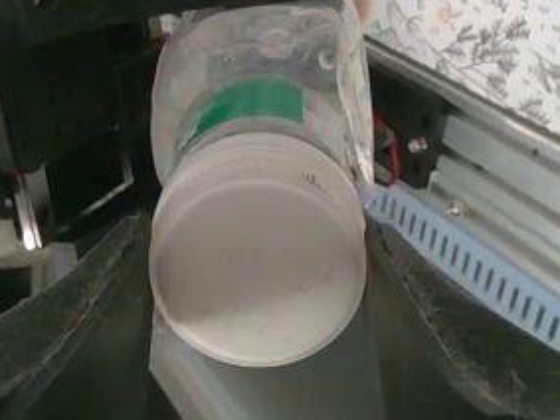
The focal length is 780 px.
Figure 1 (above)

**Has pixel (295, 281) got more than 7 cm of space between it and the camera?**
yes

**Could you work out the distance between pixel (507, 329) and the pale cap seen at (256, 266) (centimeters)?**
5.7 cm

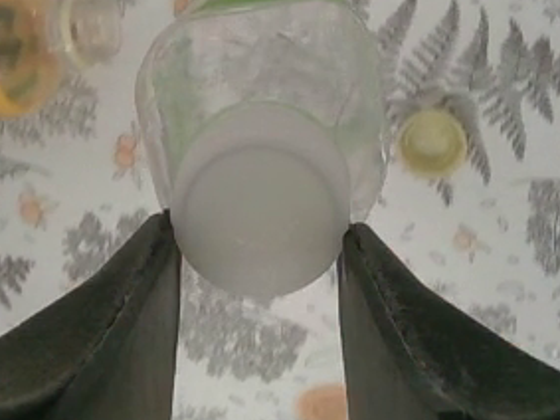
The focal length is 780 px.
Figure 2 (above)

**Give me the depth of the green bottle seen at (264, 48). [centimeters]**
16.4 cm

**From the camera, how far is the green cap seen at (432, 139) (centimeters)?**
34.4 cm

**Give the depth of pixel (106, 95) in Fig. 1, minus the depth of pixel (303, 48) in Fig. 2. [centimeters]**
8.2 cm

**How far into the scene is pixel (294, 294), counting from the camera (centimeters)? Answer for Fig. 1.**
14.4 cm

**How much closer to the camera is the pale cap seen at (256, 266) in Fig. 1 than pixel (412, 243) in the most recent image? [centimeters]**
22.4 cm

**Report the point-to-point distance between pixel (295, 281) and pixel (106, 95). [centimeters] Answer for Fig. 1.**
12.9 cm

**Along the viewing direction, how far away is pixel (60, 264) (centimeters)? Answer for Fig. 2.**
40.3 cm

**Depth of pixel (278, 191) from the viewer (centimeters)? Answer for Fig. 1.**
13.6 cm

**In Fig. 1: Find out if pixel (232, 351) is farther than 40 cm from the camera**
no

